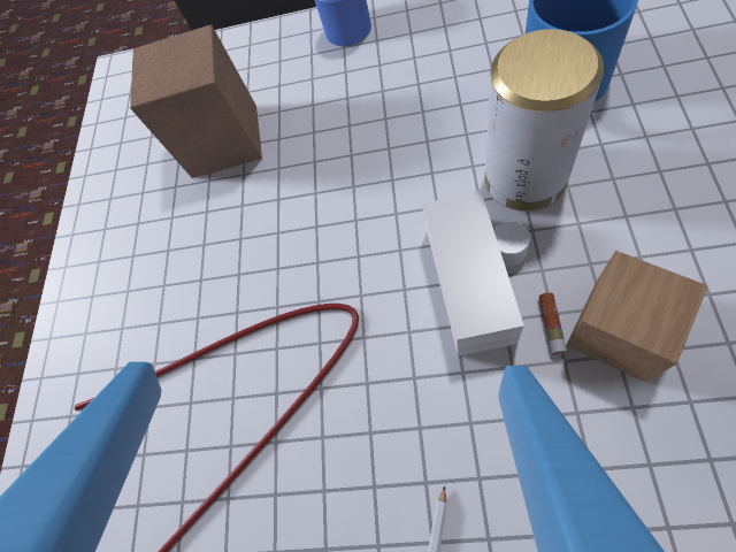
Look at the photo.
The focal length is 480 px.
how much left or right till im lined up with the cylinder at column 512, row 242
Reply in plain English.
For the cylinder at column 512, row 242: 117 millimeters to the right.
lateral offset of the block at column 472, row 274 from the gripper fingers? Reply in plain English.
Roughly 81 millimeters to the right.
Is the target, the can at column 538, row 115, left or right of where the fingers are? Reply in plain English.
Right, as far as I can tell.
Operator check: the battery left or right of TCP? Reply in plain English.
Right, I think.
